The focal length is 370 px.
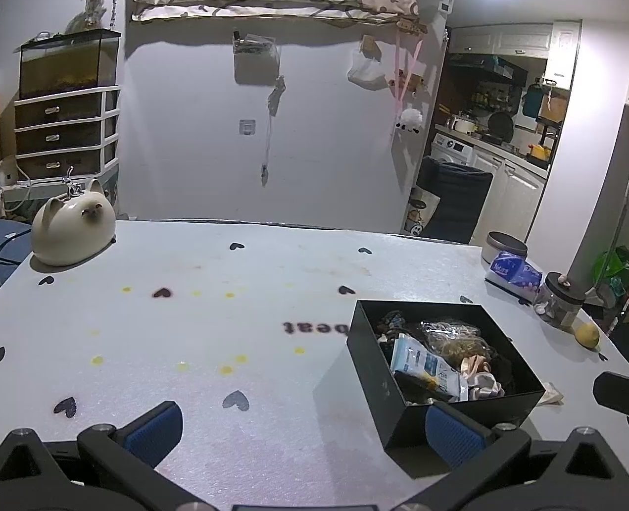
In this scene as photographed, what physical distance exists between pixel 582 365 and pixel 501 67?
2.904m

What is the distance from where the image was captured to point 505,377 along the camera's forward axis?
0.393 metres

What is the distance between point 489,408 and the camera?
33.1 cm

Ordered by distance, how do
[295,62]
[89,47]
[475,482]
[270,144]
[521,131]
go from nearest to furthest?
[475,482] → [89,47] → [295,62] → [270,144] → [521,131]

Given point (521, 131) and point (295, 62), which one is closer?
point (295, 62)

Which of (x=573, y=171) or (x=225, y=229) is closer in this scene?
(x=225, y=229)

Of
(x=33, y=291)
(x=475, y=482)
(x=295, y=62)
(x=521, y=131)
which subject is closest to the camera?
(x=475, y=482)

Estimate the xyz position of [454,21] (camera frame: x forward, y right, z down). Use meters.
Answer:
(2.719, 1.258, -2.211)

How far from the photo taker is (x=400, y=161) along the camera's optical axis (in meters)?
1.397

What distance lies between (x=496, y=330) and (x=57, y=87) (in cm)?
129.7

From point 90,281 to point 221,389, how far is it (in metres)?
0.314

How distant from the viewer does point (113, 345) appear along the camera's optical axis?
40.2 cm

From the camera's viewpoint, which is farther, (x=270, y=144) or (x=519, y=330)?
(x=270, y=144)

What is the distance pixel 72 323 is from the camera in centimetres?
42.3

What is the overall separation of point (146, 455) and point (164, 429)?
0.015 m

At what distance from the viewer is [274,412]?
0.359 meters

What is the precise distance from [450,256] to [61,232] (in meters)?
0.787

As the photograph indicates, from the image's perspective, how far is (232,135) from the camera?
126.0 cm

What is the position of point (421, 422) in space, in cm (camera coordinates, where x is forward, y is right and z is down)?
(31.9, 10.5, 15.7)

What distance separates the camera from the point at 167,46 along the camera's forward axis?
1.056 meters

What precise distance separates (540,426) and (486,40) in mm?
3175

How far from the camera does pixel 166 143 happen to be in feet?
4.020

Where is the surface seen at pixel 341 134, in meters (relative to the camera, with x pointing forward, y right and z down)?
(1.316, 0.099, -0.451)
